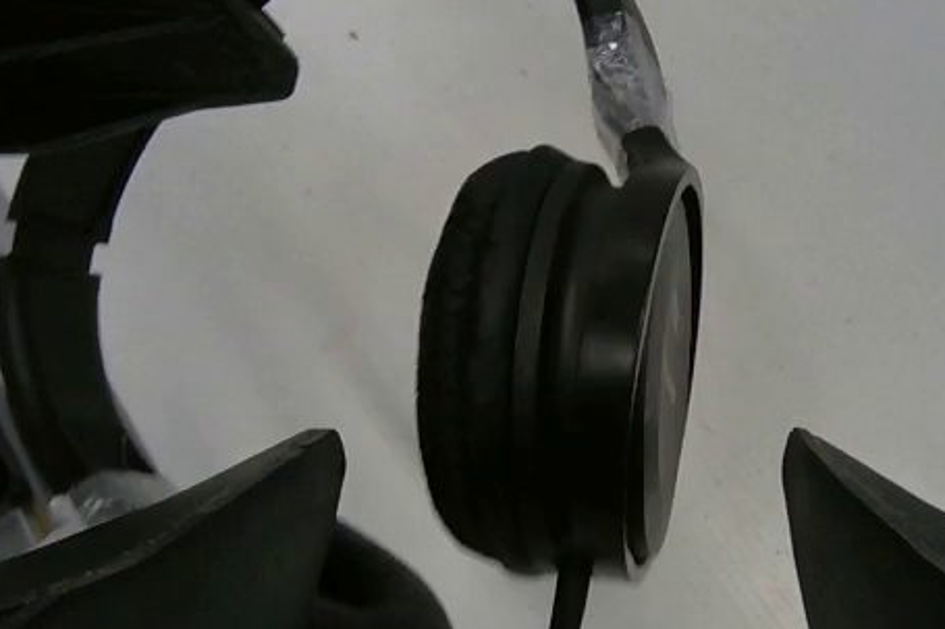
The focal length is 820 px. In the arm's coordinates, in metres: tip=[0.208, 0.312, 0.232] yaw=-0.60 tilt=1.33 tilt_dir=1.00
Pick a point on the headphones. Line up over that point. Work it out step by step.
Headphones: at (559, 326)
Going straight down, the gripper lands at: (560, 451)
Gap right in the picture ~ 0.005 m
Gap up in the picture ~ 0.007 m
Picture right, in the arm's axes = (cos(yaw), sin(yaw)) = (cos(-0.60), sin(-0.60)) = (0.825, -0.565)
Picture up, in the arm's axes = (-sin(yaw), cos(yaw)) = (0.565, 0.825)
Move = gap right * picture right + gap up * picture up = 0.005 * (0.825, -0.565) + 0.007 * (0.565, 0.825) = (0.008, 0.003) m
New position = tip + move = (0.208, 0.312) + (0.008, 0.003) = (0.216, 0.315) m
Distance to move = sqrt(0.008**2 + 0.003**2) = 0.009 m
Lined up to begin with (within 0.02 m)? 0.009 < 0.02, so yes
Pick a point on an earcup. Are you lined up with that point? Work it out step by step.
Earcup: at (472, 295)
Going straight down, the gripper lands at: (560, 451)
Gap right in the picture ~ -0.008 m
Gap up in the picture ~ 0.012 m
Picture right, in the arm's axes = (cos(yaw), sin(yaw)) = (cos(-0.60), sin(-0.60)) = (0.825, -0.565)
Picture up, in the arm's axes = (-sin(yaw), cos(yaw)) = (0.565, 0.825)
Move = gap right * picture right + gap up * picture up = -0.008 * (0.825, -0.565) + 0.012 * (0.565, 0.825) = (0.000, 0.014) m
New position = tip + move = (0.208, 0.312) + (0.000, 0.014) = (0.208, 0.326) m
Distance to move = sqrt(0.000**2 + 0.014**2) = 0.014 m
Lined up (within 0.02 m)? 0.014 < 0.02, so yes
